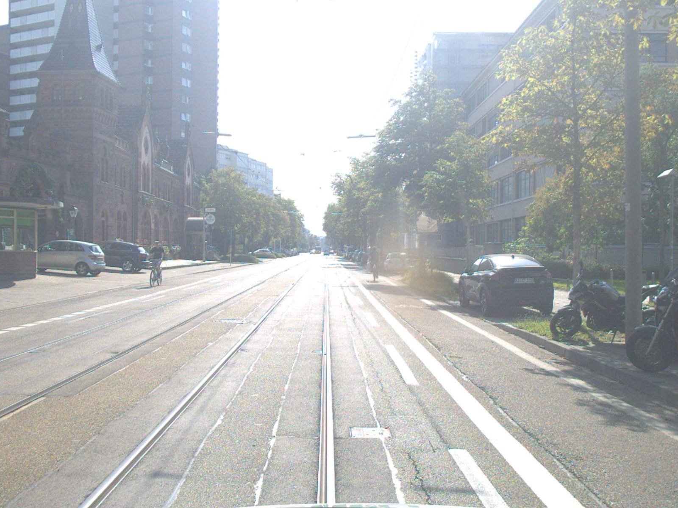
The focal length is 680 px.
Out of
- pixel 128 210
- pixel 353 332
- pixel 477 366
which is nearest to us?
pixel 477 366

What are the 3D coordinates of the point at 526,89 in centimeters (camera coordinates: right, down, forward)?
(375, -314, 1373)

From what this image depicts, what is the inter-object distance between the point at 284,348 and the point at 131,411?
14.5ft

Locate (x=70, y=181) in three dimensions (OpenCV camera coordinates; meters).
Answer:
(-16.14, -4.14, 40.94)

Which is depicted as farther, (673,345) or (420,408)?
(673,345)

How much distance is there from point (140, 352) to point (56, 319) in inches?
227

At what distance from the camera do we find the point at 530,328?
13799 mm

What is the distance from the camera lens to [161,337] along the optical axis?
1180 centimetres

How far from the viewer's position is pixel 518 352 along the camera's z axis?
1117 cm

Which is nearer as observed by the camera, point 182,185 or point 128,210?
point 128,210

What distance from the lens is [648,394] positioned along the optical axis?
321 inches

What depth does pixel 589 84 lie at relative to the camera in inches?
559

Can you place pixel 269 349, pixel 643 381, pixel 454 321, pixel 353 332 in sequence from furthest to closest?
pixel 454 321 → pixel 353 332 → pixel 269 349 → pixel 643 381

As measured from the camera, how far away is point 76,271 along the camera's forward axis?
36.3 meters

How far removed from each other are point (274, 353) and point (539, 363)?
3.85 meters

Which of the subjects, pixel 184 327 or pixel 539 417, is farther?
pixel 184 327

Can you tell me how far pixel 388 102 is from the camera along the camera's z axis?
1520 inches

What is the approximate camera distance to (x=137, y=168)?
5280 cm

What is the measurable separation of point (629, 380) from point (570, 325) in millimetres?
3544

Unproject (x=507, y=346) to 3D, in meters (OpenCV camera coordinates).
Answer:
(2.89, 1.52, 11.82)

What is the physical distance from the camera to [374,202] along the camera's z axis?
201ft

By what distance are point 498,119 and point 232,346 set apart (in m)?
7.88

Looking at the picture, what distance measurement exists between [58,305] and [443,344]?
12039 millimetres
